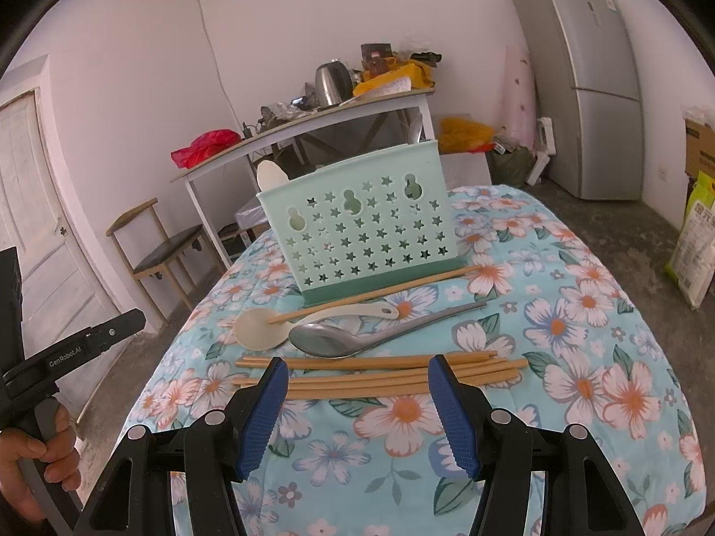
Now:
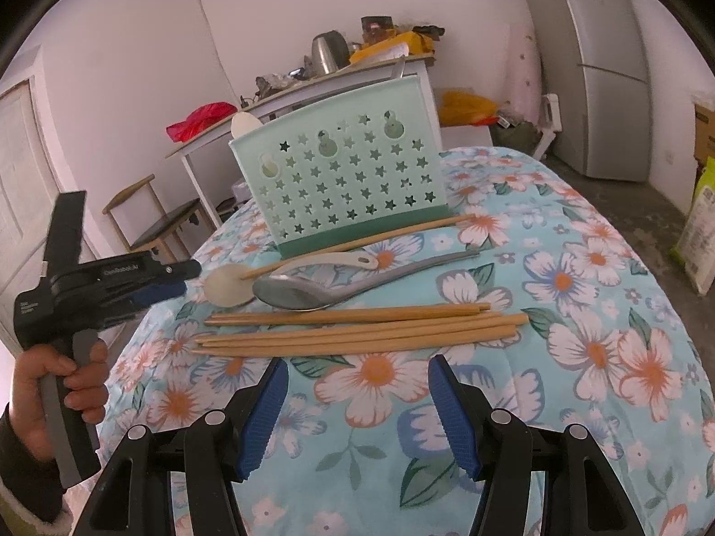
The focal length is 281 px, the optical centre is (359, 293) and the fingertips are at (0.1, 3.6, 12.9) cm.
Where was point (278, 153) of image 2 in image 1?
[306, 208]
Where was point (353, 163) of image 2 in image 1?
[375, 220]
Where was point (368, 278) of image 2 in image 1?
[390, 327]
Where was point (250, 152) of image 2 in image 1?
[278, 205]
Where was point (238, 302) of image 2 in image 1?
[268, 346]
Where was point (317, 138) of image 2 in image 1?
[343, 196]
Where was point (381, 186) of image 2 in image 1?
[400, 242]
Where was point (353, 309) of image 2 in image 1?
[381, 357]
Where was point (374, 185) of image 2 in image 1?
[393, 241]
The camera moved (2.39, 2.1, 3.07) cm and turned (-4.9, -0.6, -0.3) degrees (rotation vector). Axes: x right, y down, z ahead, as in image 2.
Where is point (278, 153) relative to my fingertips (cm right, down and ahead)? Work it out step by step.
Same point in image 1: (306, 208)
Lens distortion: too large to triangulate
Depth ≈ 21.9 cm
Right of the camera ≈ -7.2 cm
Down from the camera ≈ -12.5 cm
From the fingertips = (right, down, depth) - fingertips = (-7.2, -12.5, 21.9) - (0.1, 3.6, 12.9) = (-7.3, -16.1, 9.0) cm
If I closed now, would that point be between the fingertips? no
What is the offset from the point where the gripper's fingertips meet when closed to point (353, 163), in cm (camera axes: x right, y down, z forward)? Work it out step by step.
Same point in image 1: (375, 220)
Lens distortion: too large to triangulate
Depth ≈ 22.1 cm
Right of the camera ≈ -0.6 cm
Down from the camera ≈ -11.1 cm
From the fingertips = (right, down, depth) - fingertips = (-0.6, -11.1, 22.1) - (0.1, 3.6, 12.9) = (-0.7, -14.7, 9.2) cm
If I closed now, would that point be between the fingertips? no
